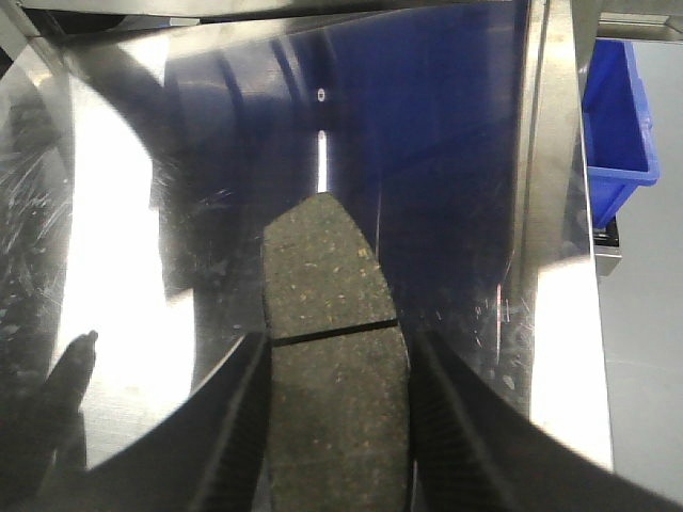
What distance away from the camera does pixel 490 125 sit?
0.413m

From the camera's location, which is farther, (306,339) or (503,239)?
(503,239)

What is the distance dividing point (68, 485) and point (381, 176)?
0.356 meters

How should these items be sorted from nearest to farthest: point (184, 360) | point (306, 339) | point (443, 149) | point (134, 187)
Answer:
point (306, 339), point (184, 360), point (443, 149), point (134, 187)

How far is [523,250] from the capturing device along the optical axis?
350 millimetres

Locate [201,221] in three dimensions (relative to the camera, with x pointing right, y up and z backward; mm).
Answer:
(-110, 11, -414)

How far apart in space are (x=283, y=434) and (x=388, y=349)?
3.1 cm

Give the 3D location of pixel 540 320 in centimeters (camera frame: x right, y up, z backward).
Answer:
(12.0, -5.2, -32.3)

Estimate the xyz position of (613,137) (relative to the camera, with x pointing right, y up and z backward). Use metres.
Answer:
(0.453, 0.165, -0.894)

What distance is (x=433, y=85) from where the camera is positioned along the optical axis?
449 mm

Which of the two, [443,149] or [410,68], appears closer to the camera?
[443,149]

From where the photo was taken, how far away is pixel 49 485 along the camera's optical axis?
31.2cm

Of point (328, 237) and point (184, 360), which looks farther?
point (184, 360)

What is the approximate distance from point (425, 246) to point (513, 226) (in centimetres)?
6.1

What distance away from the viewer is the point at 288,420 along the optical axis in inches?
4.77

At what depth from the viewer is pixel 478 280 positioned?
1.130 ft

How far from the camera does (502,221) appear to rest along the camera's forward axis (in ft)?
1.195

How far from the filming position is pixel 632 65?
0.894m

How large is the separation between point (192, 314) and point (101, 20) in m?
0.412

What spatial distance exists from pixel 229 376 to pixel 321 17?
495mm

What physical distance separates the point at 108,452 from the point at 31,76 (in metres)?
0.430

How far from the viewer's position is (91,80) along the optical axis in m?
0.541

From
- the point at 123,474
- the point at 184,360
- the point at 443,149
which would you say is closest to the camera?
the point at 123,474
